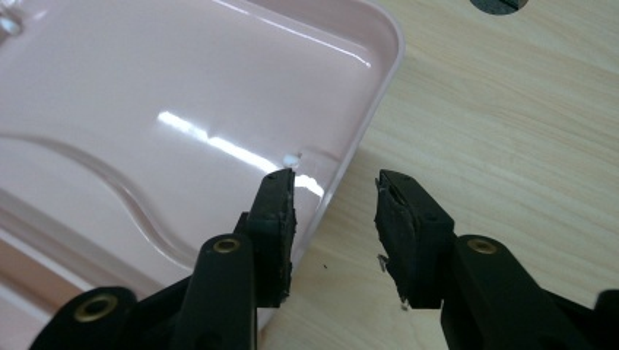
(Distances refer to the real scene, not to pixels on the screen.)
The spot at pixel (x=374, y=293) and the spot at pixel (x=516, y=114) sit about 6.5 in from each other.
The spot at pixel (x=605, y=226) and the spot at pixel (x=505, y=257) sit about 8.4 in from each other.
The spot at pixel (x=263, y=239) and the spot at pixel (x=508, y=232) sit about 8.0 in from each other.
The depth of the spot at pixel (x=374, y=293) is 8.4 in.
